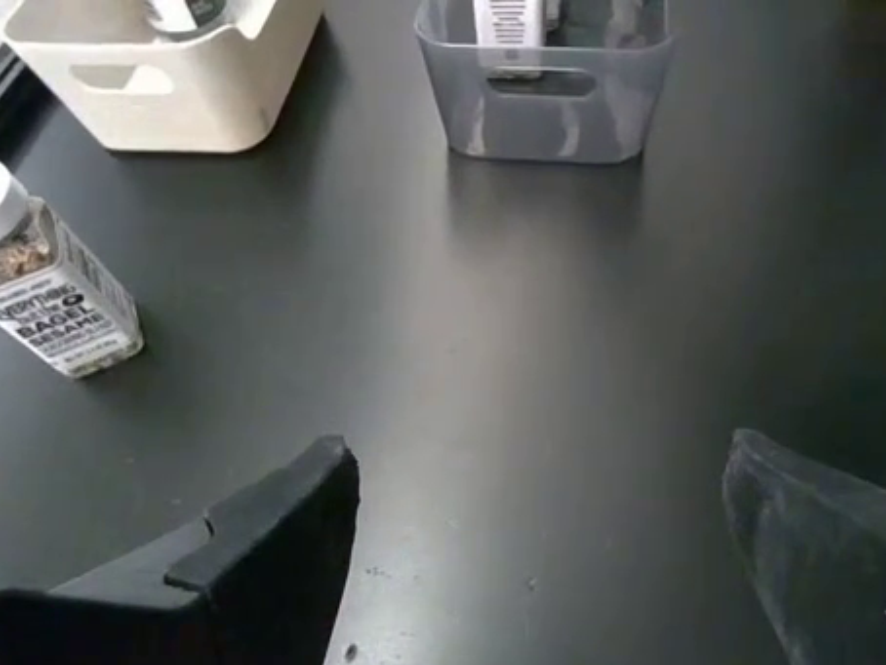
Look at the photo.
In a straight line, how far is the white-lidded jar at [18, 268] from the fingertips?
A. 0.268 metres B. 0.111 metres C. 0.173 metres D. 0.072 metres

A

